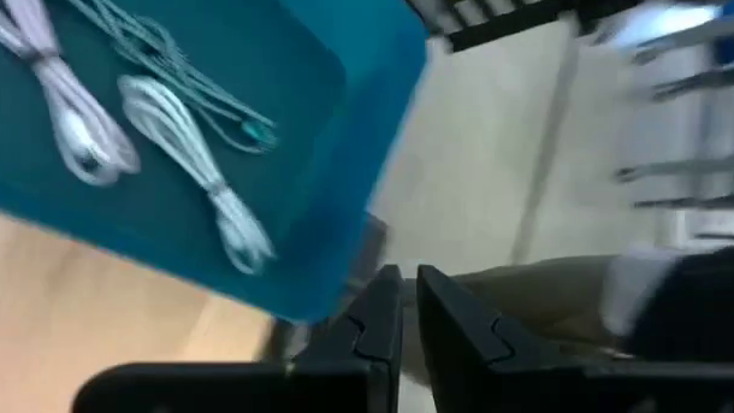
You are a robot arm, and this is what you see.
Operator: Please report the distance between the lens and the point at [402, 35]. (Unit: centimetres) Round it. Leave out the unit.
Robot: 24
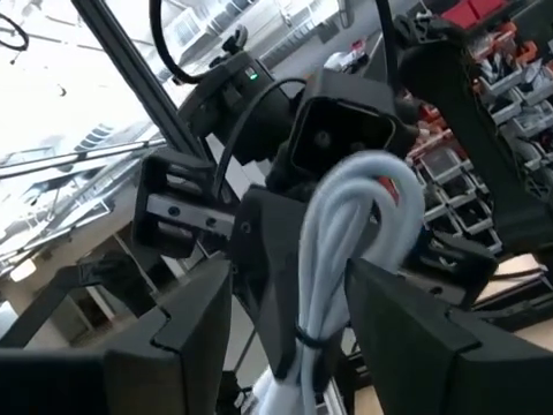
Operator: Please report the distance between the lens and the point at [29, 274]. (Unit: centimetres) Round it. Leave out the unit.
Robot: 440
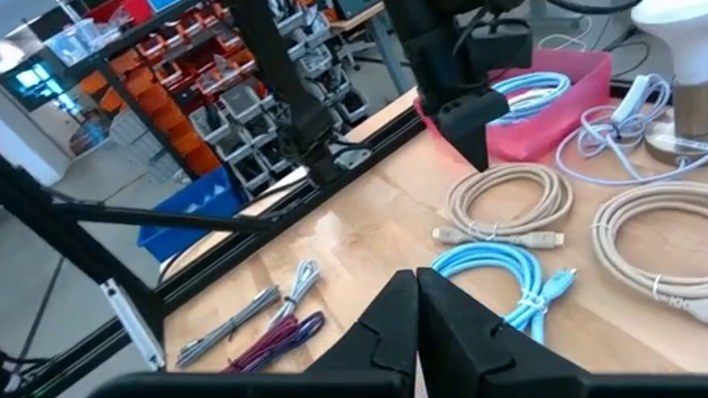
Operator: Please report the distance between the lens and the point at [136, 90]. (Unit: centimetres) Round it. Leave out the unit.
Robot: 246
